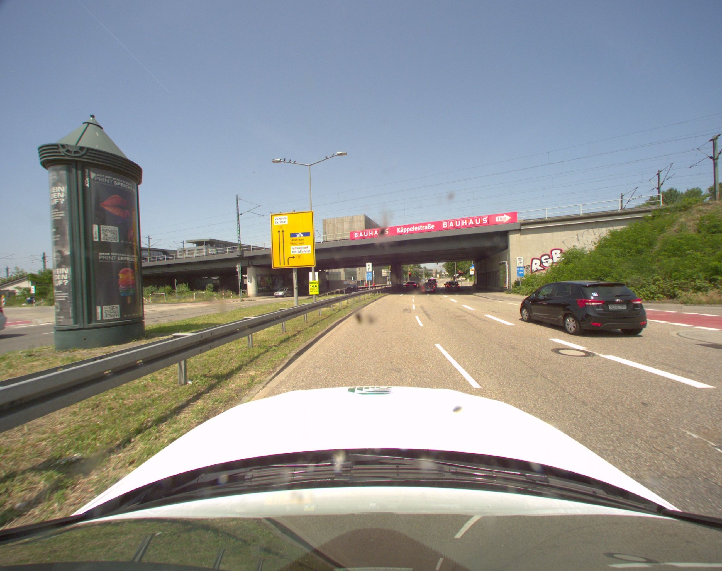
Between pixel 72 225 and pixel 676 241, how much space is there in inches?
1066

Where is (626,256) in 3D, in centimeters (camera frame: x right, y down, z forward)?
(1708, -180, 1773)

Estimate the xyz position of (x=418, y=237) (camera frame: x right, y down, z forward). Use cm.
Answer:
(577, -501, 2959)

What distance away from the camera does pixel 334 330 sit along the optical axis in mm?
9265

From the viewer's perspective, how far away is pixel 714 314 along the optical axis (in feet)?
34.3

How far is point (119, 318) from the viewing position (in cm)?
636

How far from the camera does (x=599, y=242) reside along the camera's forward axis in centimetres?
1977

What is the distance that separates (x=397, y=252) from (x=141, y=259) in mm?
27716

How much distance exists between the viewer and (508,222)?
26.1 metres

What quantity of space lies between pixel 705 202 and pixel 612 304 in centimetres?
2347

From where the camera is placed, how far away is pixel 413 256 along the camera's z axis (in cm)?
3683

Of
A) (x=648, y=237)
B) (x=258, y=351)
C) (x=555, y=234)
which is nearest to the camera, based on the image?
(x=258, y=351)

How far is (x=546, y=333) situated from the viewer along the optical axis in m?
8.34

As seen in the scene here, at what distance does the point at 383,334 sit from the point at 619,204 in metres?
26.5

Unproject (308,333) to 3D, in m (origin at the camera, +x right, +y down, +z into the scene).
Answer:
(-1.71, 1.44, 8.03)

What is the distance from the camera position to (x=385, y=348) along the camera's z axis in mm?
6642

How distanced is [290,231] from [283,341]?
947cm

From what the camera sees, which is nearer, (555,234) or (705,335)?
(705,335)

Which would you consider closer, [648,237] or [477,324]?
[477,324]

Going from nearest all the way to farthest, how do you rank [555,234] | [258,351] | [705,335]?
[258,351], [705,335], [555,234]

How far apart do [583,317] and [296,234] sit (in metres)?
12.9

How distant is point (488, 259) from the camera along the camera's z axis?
3858cm

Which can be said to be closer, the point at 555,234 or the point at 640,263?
the point at 640,263
